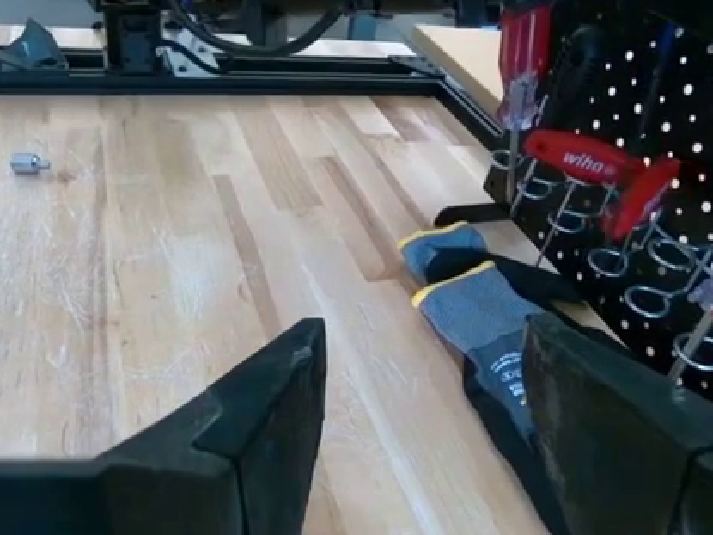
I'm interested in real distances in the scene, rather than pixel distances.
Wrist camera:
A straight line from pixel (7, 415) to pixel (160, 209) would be 19.9 centimeters long.
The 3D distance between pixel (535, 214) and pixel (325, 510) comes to 28.0 centimeters.
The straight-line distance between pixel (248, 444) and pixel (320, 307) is 33.8 centimeters.
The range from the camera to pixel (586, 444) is 8.2 centimeters.
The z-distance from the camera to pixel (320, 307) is 40.0 centimeters.
